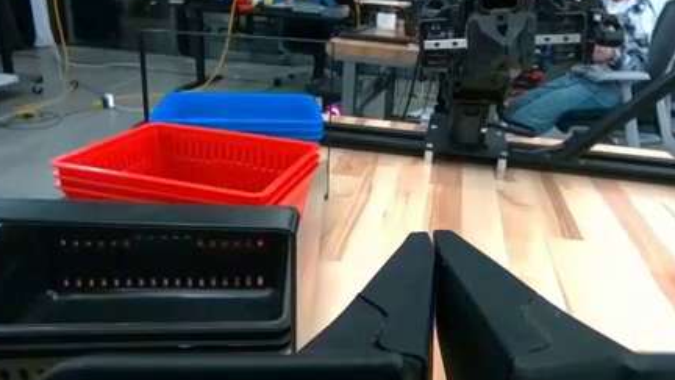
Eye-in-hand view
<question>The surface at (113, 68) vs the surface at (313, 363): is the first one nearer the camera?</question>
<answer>no</answer>
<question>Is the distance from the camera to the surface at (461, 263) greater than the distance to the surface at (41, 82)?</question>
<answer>no</answer>
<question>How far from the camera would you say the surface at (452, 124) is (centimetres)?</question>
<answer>74.5 cm</answer>
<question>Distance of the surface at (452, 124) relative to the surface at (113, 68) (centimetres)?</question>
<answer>471.4 cm</answer>
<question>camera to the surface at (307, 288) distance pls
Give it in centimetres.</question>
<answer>42.8 cm</answer>
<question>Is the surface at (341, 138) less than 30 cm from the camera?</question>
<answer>no</answer>
